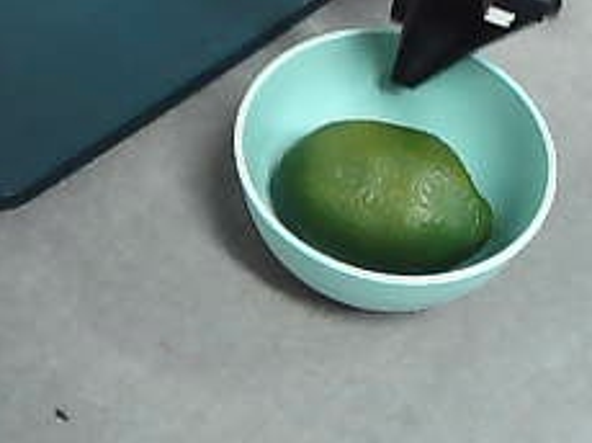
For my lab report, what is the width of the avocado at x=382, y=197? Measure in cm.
approx. 5.8 centimetres
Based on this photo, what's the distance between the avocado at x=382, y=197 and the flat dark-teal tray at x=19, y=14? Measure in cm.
approx. 19.9 centimetres
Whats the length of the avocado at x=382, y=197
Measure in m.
approx. 0.085 metres
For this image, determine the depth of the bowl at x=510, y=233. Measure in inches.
approx. 17.3 inches
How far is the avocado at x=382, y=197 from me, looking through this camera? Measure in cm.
approx. 43.3 centimetres
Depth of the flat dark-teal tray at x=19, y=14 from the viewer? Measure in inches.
approx. 20.6 inches
